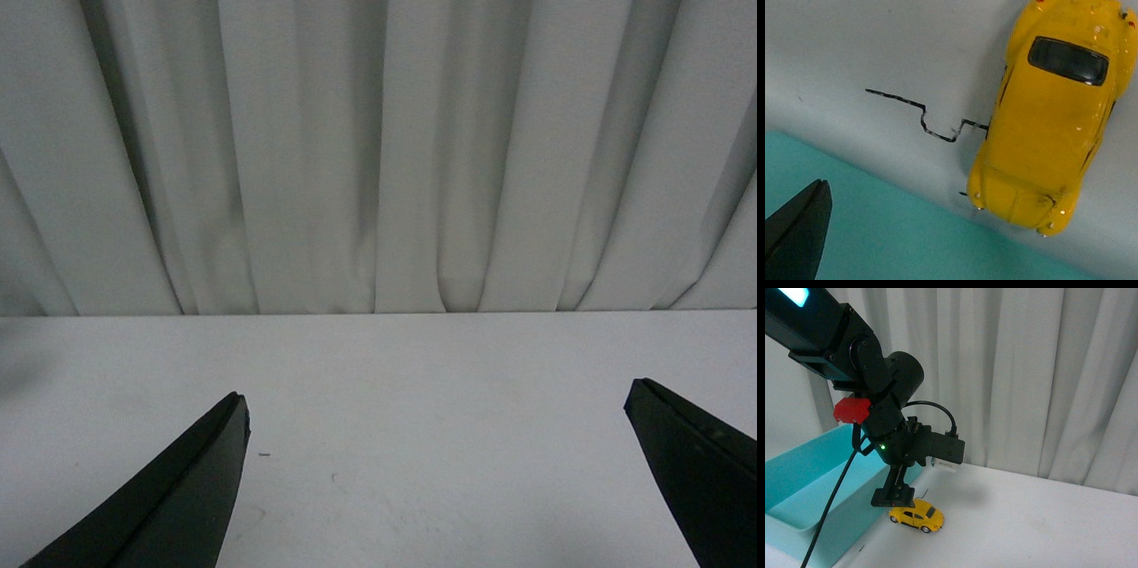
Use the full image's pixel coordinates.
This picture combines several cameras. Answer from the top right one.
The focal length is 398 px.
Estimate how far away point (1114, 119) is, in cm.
16.2
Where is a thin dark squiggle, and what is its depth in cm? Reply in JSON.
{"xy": [920, 115], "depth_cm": 19.4}
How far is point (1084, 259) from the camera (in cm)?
18.8
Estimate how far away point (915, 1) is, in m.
0.177
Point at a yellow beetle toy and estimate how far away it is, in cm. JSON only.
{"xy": [1058, 114], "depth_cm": 13.3}
